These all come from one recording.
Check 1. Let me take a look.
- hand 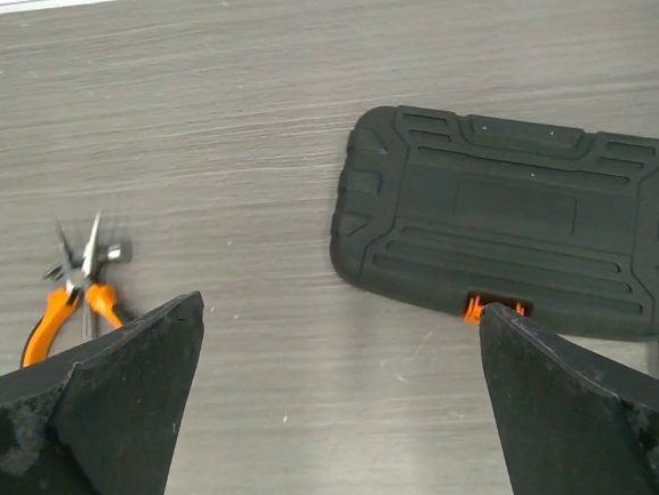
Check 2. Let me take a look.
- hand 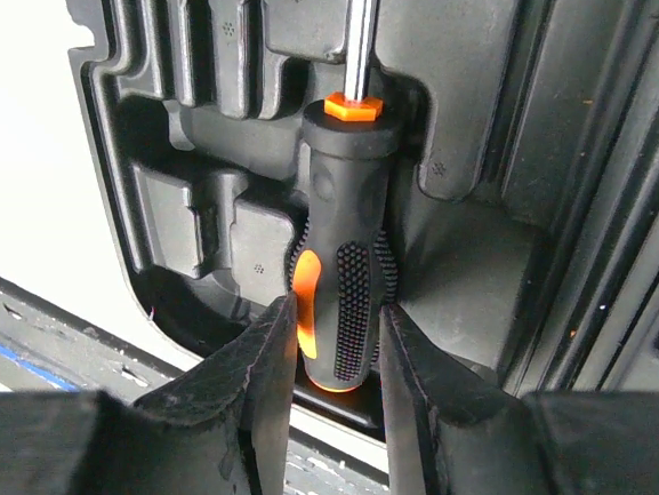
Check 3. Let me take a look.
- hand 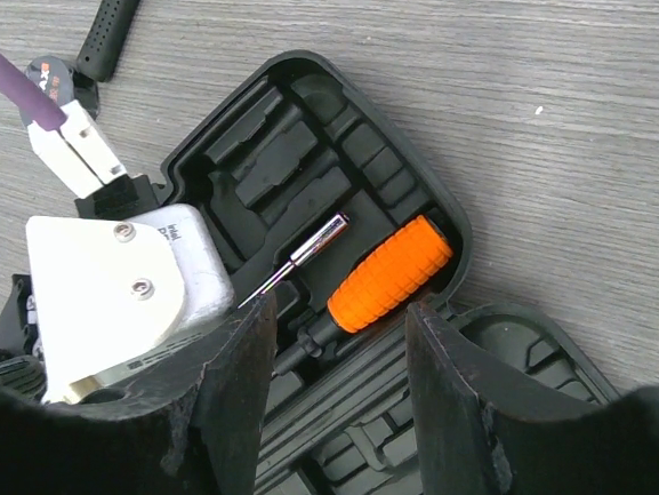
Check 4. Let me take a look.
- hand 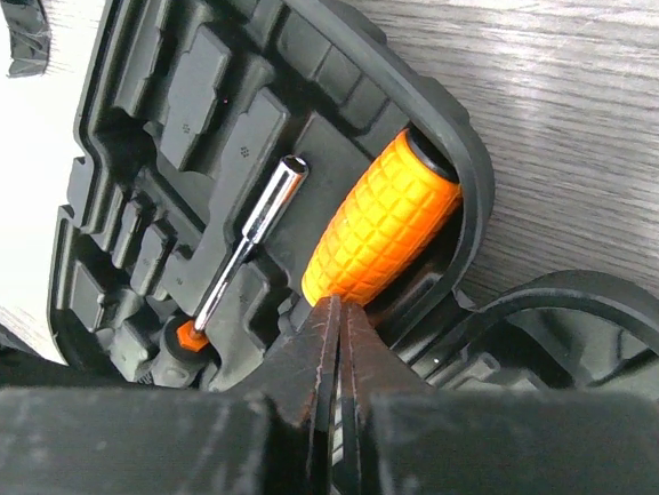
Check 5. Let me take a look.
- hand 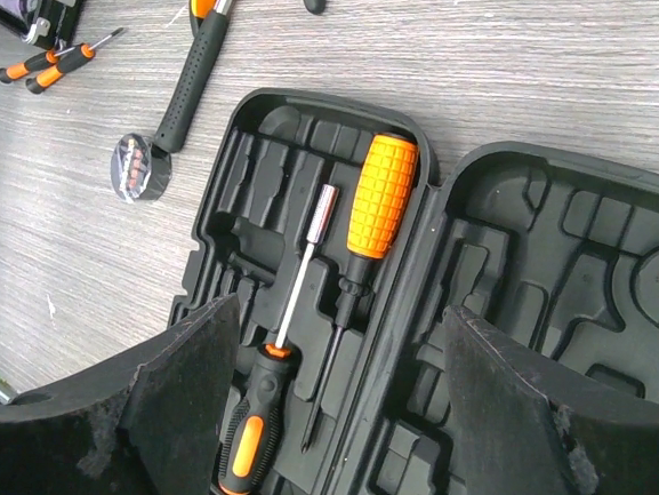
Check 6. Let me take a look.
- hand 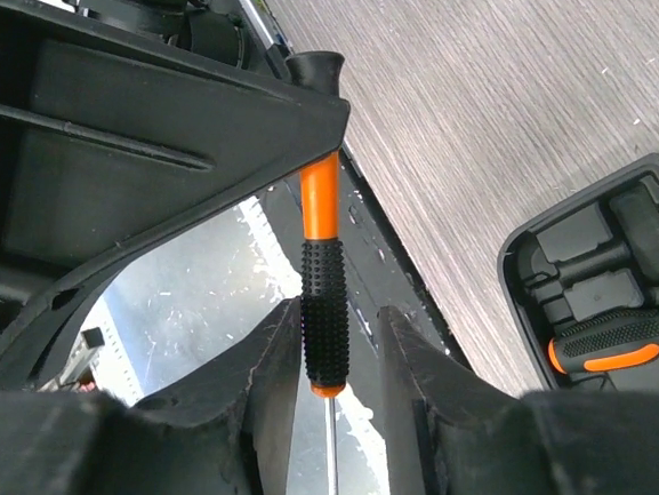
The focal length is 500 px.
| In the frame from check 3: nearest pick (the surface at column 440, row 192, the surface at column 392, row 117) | surface at column 440, row 192 |
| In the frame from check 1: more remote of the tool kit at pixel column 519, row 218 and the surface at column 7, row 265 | surface at column 7, row 265 |
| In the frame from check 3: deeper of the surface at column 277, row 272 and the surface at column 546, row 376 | surface at column 277, row 272 |
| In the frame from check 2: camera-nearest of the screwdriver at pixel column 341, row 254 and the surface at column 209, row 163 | screwdriver at pixel column 341, row 254 |
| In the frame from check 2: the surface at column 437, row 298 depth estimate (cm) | 14 |
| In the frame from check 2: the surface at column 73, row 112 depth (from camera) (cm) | 20 |
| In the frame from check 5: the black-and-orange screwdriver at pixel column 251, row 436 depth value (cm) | 29 |
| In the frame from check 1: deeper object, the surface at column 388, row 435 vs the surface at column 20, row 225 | surface at column 20, row 225 |
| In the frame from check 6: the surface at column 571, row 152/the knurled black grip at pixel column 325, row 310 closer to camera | knurled black grip at pixel column 325, row 310 |
